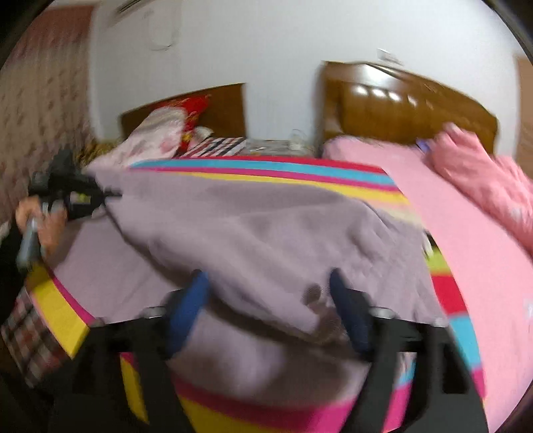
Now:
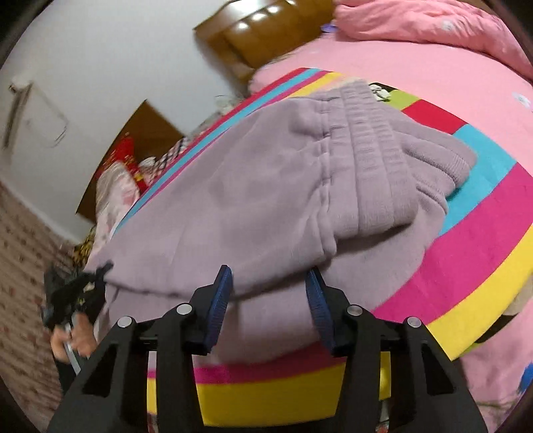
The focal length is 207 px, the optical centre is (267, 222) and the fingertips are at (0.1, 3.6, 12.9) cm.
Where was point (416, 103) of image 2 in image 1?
[446, 277]
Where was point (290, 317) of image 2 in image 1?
[253, 367]
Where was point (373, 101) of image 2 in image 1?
[418, 254]
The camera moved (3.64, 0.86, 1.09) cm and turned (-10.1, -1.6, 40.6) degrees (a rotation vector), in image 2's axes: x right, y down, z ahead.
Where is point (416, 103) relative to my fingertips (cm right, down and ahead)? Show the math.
Match in image 1: (446, 277)
Lens distortion: too large to triangulate
Estimated depth ≈ 16.5 cm
Right of the camera ≈ 17.7 cm
Down from the camera ≈ -14.0 cm
From the fingertips = (right, down, depth) - fingertips = (17.7, -14.0, 16.5) - (0.1, 3.6, 12.9) = (17.6, -17.6, 3.6) cm
Would closing now pinch that exact spot? no
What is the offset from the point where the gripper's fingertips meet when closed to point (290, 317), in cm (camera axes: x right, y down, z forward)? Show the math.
Match in image 1: (253, 367)
Lens distortion: too large to triangulate
Estimated depth ≈ 11.4 cm
Right of the camera ≈ 1.4 cm
Down from the camera ≈ 5.8 cm
From the fingertips = (right, down, depth) - fingertips = (1.4, 5.8, 11.4) - (0.1, 3.6, 12.9) = (1.3, 2.2, -1.5) cm
Would closing now pinch that exact spot? maybe
